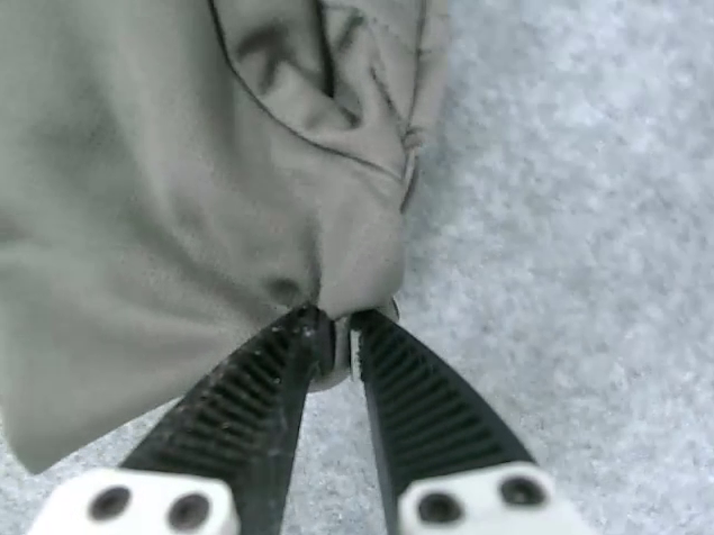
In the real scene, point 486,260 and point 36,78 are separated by one hundred forty-four millimetres, point to point.
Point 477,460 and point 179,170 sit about one hundred ten millimetres from each other.
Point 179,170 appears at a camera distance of one hundred forty-five millimetres.
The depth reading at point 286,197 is one hundred fifty-two millimetres.
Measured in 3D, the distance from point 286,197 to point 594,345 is one hundred twenty-two millimetres.
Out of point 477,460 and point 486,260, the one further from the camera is point 486,260.
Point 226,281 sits one hundred sixty-three millimetres from the camera.
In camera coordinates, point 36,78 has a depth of one hundred forty millimetres.
